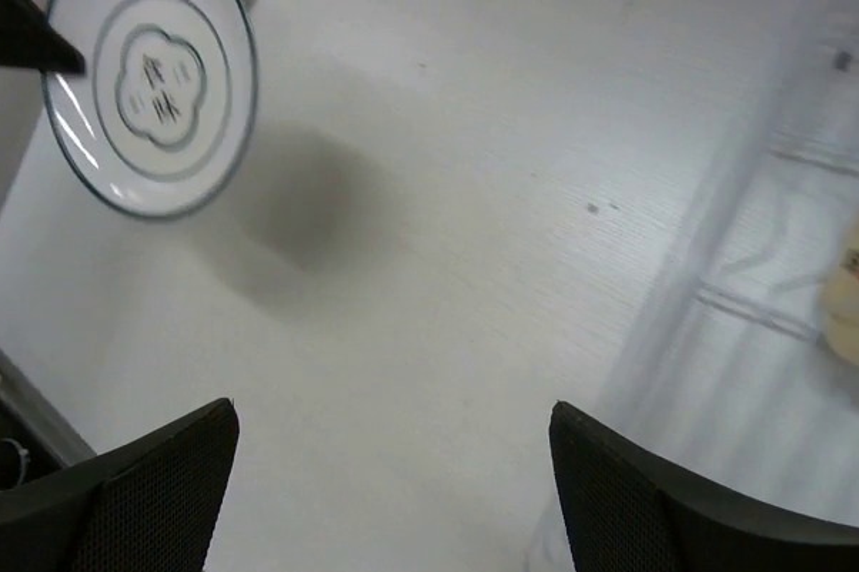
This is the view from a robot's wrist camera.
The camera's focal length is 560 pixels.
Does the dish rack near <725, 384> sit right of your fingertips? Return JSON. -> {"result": true}
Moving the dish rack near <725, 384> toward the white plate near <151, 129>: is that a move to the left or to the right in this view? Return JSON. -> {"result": "left"}
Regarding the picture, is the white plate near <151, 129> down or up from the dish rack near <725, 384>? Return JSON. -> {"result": "up"}
